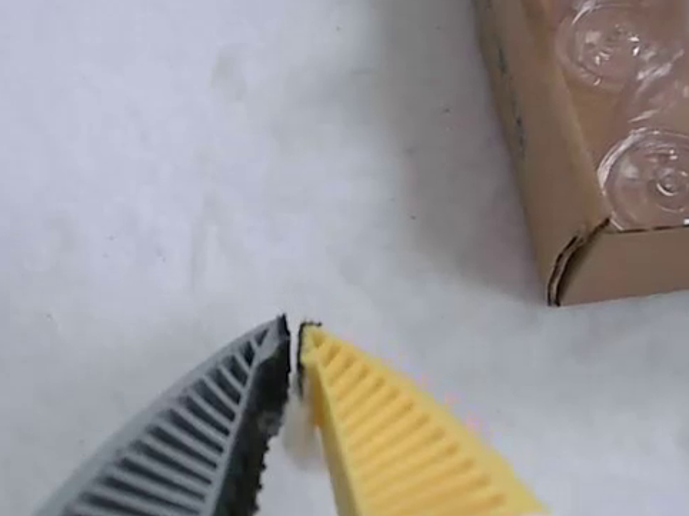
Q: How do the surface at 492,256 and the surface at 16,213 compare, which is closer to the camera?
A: The surface at 492,256
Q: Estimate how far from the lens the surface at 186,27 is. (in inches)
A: 8.8 in
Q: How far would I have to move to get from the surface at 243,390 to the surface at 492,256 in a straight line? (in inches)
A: 3.5 in
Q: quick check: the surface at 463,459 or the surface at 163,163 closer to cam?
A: The surface at 463,459
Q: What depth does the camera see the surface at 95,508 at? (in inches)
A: 3.4 in
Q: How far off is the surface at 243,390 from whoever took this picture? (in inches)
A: 4.4 in
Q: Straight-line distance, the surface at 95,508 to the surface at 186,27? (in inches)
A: 7.1 in
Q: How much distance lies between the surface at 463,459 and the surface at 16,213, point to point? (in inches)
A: 6.7 in
